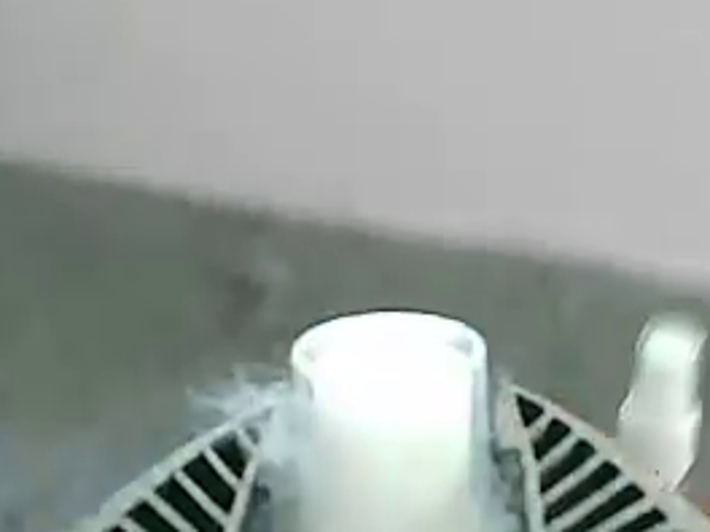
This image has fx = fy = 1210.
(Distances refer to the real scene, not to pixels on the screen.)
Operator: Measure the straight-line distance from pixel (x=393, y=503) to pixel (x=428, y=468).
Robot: 0.005 metres.
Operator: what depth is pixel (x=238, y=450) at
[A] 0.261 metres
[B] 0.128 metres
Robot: [B]
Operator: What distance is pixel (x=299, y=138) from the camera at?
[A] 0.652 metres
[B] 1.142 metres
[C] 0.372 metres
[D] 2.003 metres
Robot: [A]
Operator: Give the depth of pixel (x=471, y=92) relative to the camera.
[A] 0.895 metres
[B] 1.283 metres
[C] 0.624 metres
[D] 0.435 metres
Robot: [C]
